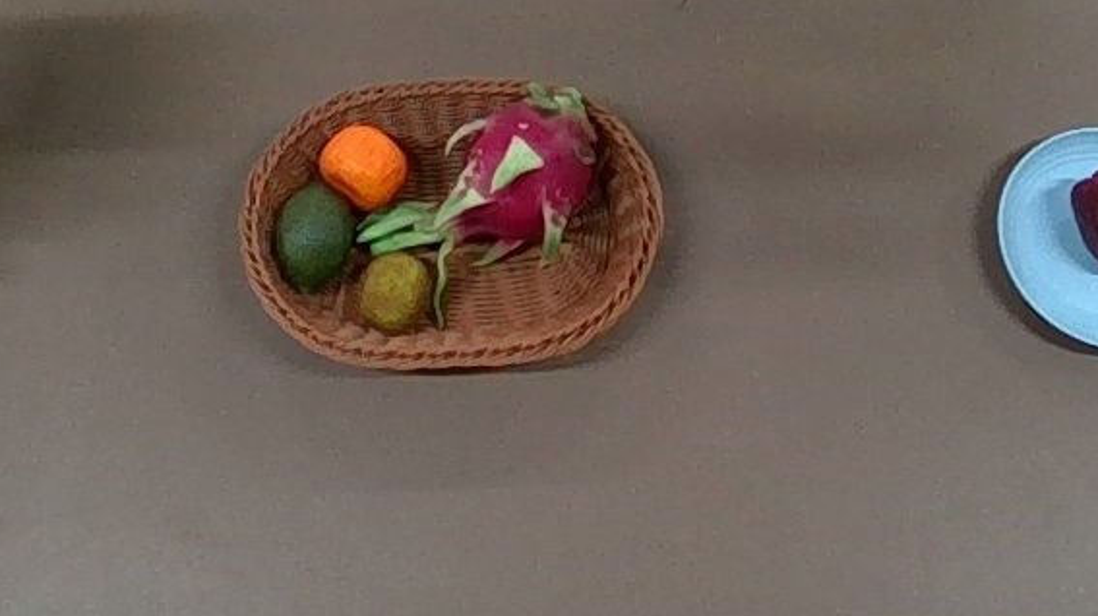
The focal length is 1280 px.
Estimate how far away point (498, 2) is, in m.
1.200
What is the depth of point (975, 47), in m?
1.173
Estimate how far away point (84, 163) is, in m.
1.151
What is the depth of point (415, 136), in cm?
112.7
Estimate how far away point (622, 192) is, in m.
1.086
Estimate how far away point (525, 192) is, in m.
1.021
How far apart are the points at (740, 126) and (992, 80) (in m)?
0.235
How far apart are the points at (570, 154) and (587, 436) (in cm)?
23.8
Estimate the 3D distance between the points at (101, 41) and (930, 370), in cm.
79.9
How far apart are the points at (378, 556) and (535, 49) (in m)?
0.468
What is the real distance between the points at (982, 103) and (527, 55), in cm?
41.6
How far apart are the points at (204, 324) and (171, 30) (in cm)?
28.7
